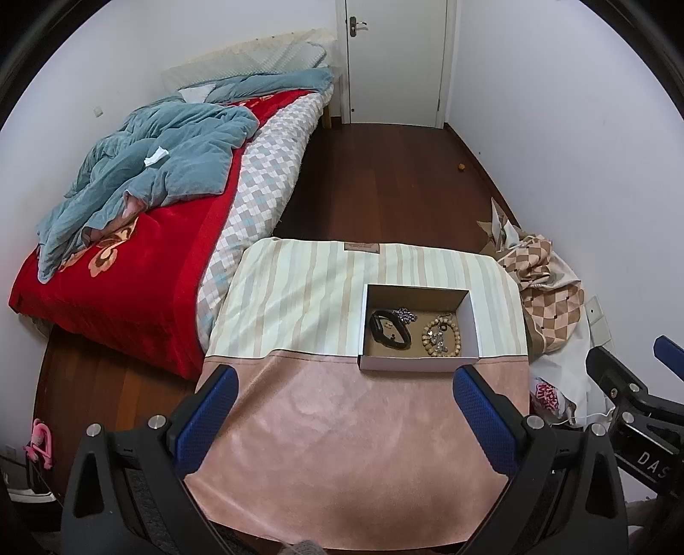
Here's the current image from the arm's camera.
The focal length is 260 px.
Please compare pixel (x=503, y=224) and pixel (x=449, y=430) and say which is nearer to the camera.
Pixel (x=449, y=430).

Please compare pixel (x=320, y=434) and pixel (x=495, y=281) and say which is nearer to the camera.
Pixel (x=320, y=434).

Please compare pixel (x=224, y=342) and pixel (x=450, y=452) and say which is nearer to the camera.
Pixel (x=450, y=452).

i need the depth for pixel (x=292, y=91)
Approx. 50.4 inches.

Could you tell me how far apart pixel (x=450, y=452) and pixel (x=503, y=224) really are?
Approx. 36.3 inches.

How far apart, point to point, are pixel (x=224, y=342) and pixel (x=292, y=91)?
Approx. 62.7 inches.

